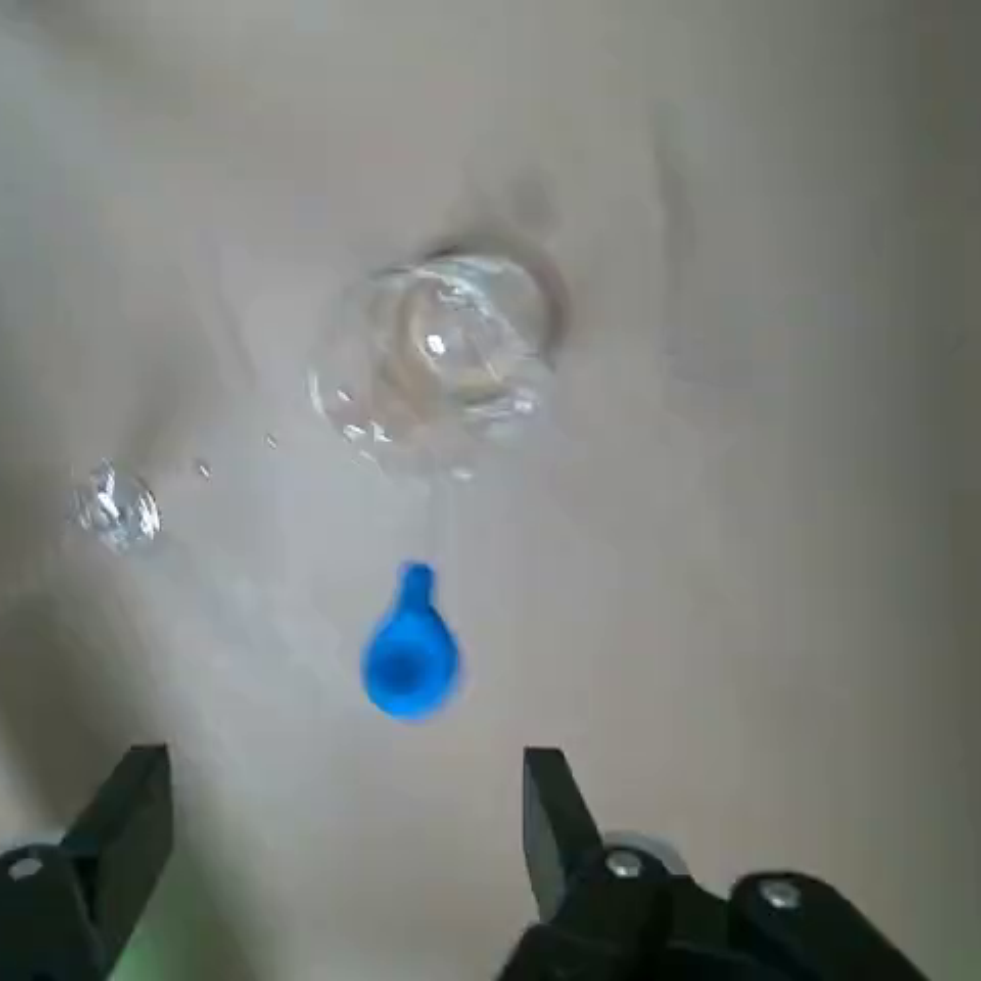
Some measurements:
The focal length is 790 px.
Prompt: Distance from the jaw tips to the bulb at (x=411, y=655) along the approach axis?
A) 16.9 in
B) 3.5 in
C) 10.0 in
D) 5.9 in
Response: B

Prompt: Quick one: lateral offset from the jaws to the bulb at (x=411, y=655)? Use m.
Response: right by 0.013 m

